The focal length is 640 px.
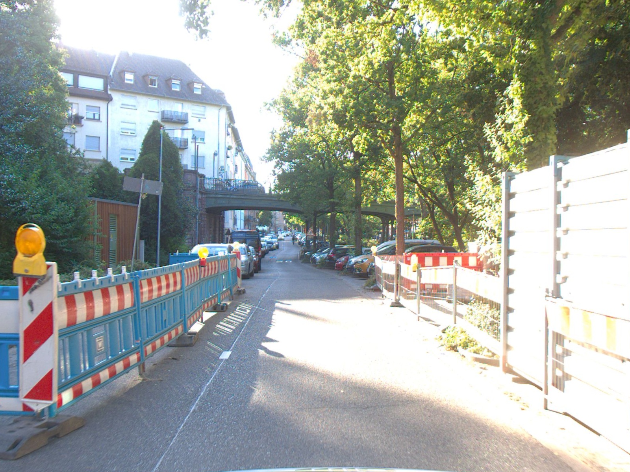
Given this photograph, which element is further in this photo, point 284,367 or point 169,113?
point 169,113

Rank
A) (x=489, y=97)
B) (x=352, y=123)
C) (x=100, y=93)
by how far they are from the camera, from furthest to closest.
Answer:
1. (x=100, y=93)
2. (x=352, y=123)
3. (x=489, y=97)

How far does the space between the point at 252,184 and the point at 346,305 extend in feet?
167

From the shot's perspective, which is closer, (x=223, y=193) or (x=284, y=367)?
(x=284, y=367)

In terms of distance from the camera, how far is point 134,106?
71466 millimetres

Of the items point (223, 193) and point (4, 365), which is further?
point (223, 193)

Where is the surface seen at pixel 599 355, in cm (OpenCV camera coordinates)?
(225, 90, 506)

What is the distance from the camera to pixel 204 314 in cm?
1243

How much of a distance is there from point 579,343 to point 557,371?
1.62ft

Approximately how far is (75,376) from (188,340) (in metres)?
3.49

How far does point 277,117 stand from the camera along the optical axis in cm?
3498

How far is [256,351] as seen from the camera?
333 inches

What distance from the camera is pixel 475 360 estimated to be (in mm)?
8064

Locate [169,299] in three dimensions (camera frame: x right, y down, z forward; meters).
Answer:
(-1.91, 0.80, 8.39)

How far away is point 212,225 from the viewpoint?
67601 mm

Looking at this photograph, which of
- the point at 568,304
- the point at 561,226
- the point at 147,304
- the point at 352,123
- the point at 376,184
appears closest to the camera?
the point at 568,304

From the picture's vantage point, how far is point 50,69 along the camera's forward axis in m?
15.6

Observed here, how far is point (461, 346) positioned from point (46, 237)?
13.9 meters

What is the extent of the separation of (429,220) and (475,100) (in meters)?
36.9

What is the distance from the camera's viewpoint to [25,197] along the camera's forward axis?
16360mm

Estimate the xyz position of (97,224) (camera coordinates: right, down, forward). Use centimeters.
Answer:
(-853, -44, 2483)

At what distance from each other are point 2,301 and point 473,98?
61.2 ft

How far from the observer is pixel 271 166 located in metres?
44.4
